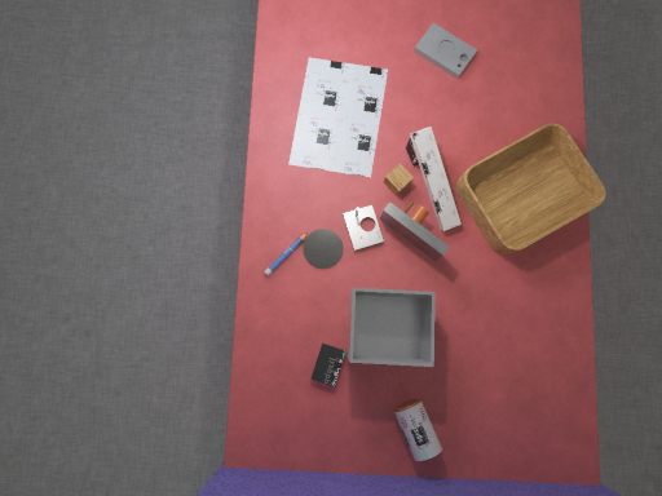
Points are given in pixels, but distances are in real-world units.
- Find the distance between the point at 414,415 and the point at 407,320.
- 21 cm.
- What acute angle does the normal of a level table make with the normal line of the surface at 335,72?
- 0°.
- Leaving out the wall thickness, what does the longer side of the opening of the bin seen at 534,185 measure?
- 27 cm.
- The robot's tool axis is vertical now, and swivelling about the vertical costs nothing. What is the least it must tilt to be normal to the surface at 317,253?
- 0°.
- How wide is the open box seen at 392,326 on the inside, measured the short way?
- 14 cm.
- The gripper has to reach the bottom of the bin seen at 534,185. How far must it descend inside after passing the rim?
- 7 cm.
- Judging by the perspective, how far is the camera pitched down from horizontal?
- 81°.
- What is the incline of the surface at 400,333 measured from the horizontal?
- 0°.
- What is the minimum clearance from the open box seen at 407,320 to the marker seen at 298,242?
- 17 cm.
